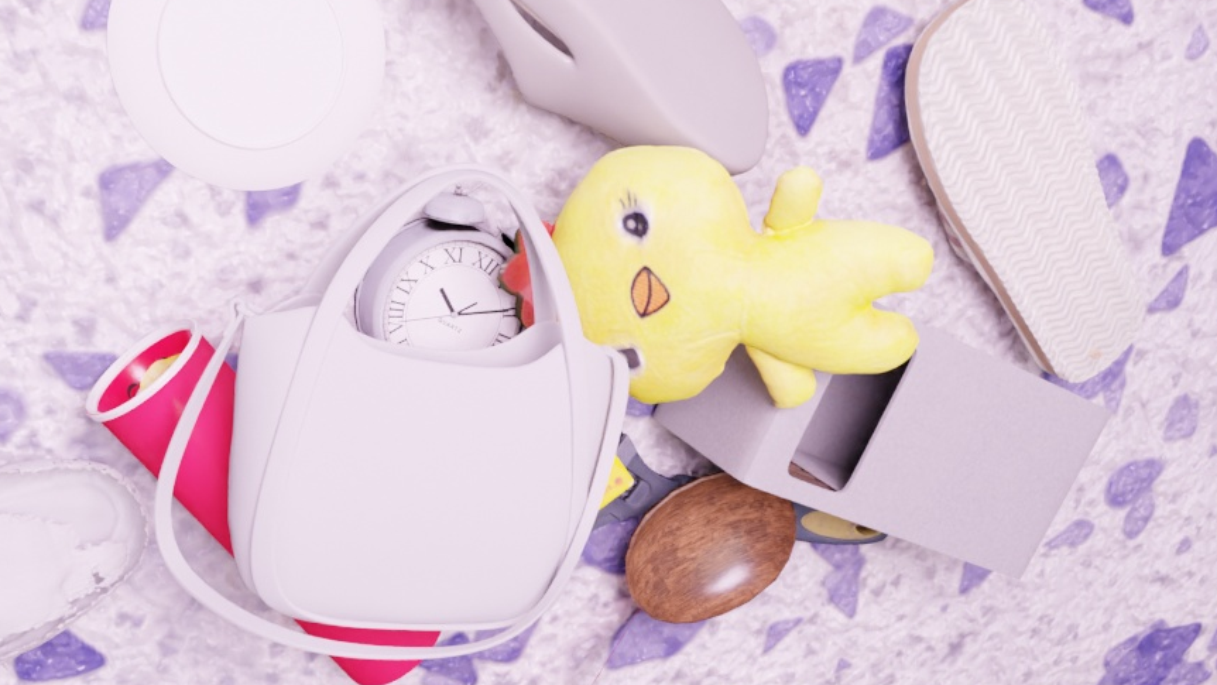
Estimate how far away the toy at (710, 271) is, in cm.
65.7
